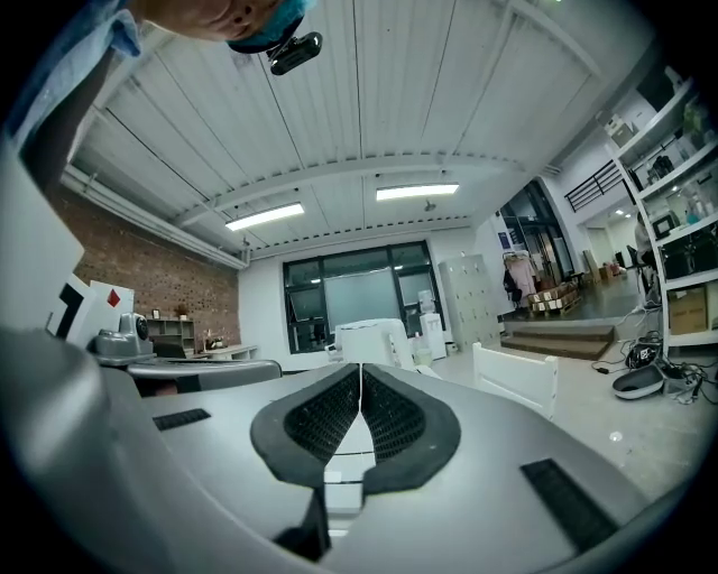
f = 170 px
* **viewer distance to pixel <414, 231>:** 3.6 metres
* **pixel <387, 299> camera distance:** 3.7 metres
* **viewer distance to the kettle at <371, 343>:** 0.4 metres
